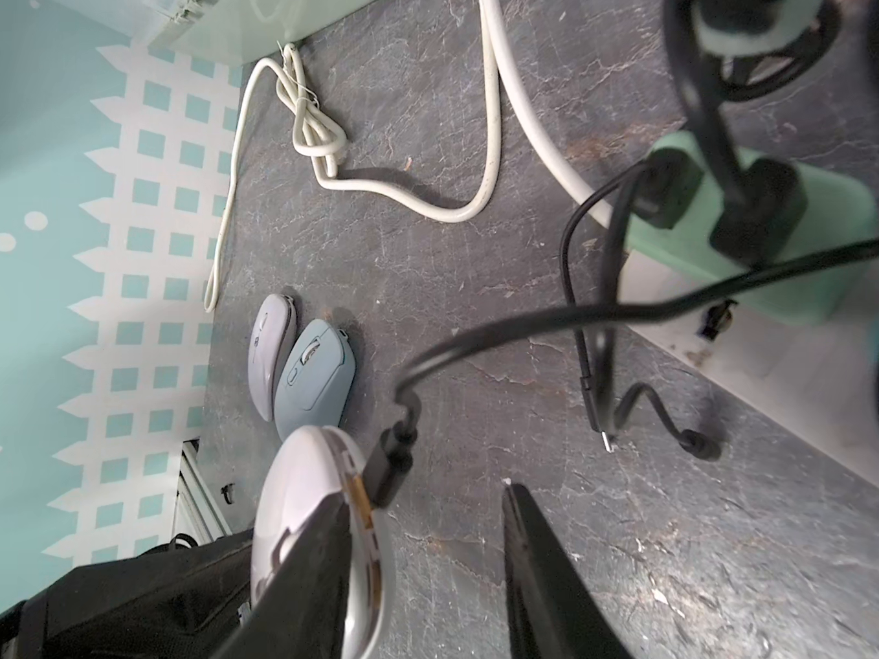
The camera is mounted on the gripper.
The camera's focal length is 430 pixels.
Which side of the white power strip seen at (801,374), left or right as the camera sees it, would you poke so that it slides farther from the light blue mouse seen at (318,374)?
A: right B: left
B
To swap the white power strip seen at (801,374) and the light blue mouse seen at (318,374), which way should someone at the camera slide the white power strip seen at (801,374), left or right?
A: left B: right
A
Suppose a sheet of paper hides the photo's left half. Would most of the white wireless mouse seen at (274,325) be hidden?
A: yes B: no
A
A rope from the camera is just long enough to reach the white power strip seen at (801,374). Would it reach the white wireless mouse seen at (274,325) too?
A: yes B: no
B
